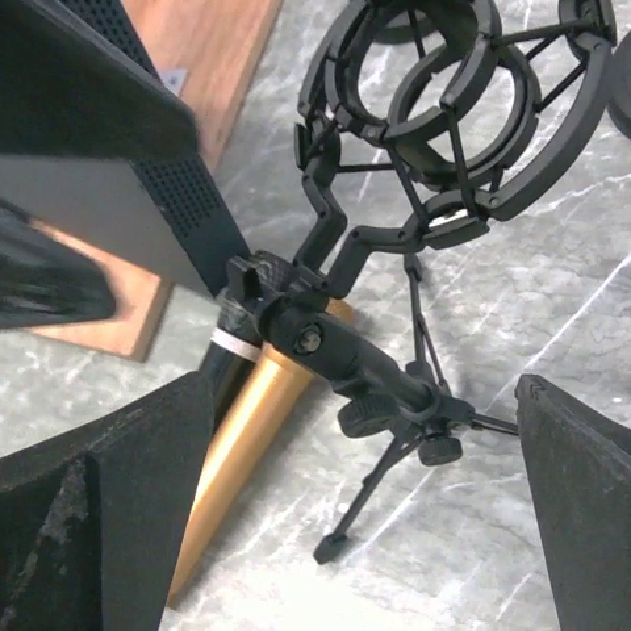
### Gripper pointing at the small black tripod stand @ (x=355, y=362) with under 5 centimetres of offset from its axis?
Yep.

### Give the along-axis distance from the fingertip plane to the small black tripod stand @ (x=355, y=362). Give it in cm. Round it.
3

